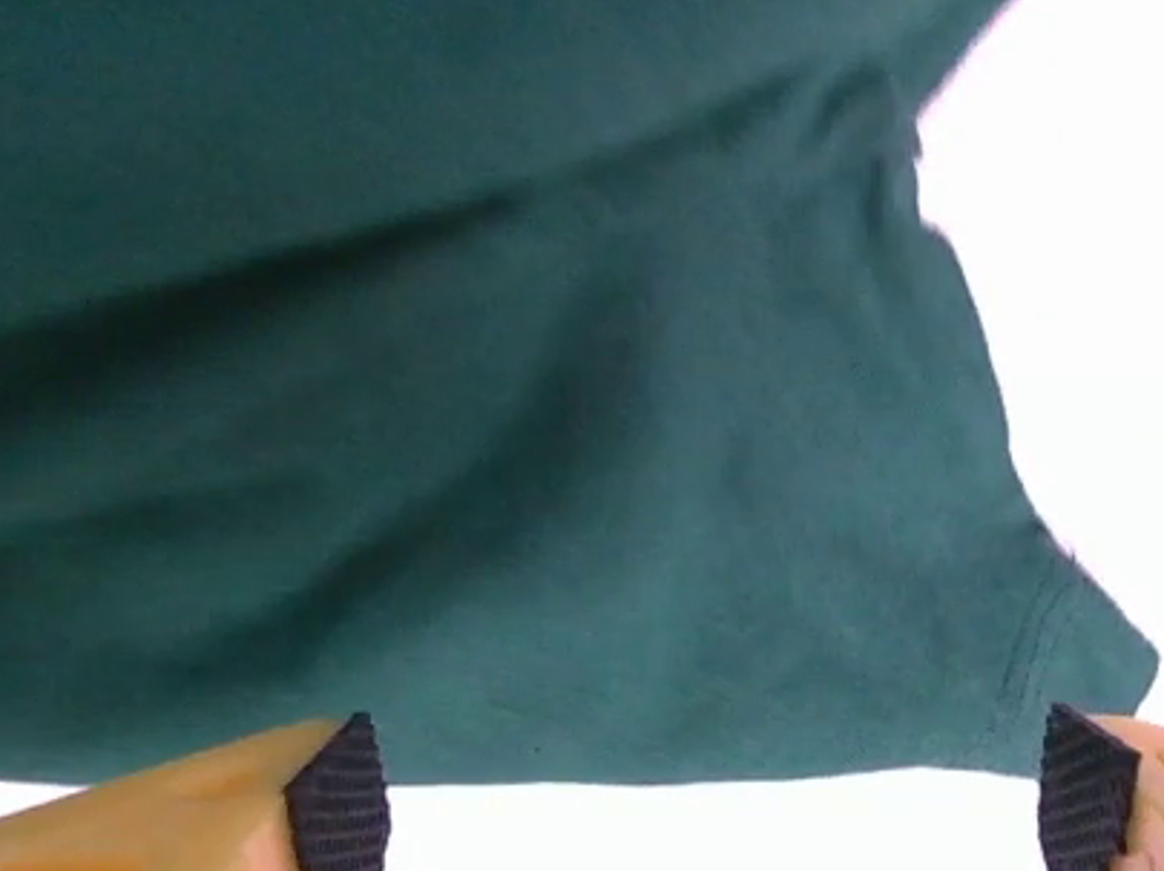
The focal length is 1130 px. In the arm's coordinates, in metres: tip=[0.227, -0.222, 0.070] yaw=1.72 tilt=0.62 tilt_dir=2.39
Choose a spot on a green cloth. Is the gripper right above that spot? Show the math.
Green cloth: at (487, 303)
Going straight down, the gripper lands at: (503, 614)
Gap right in the image ≈ 0.000 m
Gap up in the image ≈ 0.038 m
Image right, in the arm's axes = (cos(yaw), sin(yaw)) = (cos(1.72), sin(1.72)) = (-0.149, 0.989)
Image up, in the arm's axes = (-sin(yaw), cos(yaw)) = (-0.989, -0.149)
Move = gap right · image right + gap up · image up = 0.000 · (-0.149, 0.989) + 0.038 · (-0.989, -0.149) = (-0.038, -0.006) m
New position = tip + move = (0.227, -0.222) + (-0.038, -0.006) = (0.189, -0.228) m
Distance to move = √((-0.038)² + (-0.006)²) = 0.038 m
Lined up (within 0.02 m)? 0.038 ≥ 0.02, so no
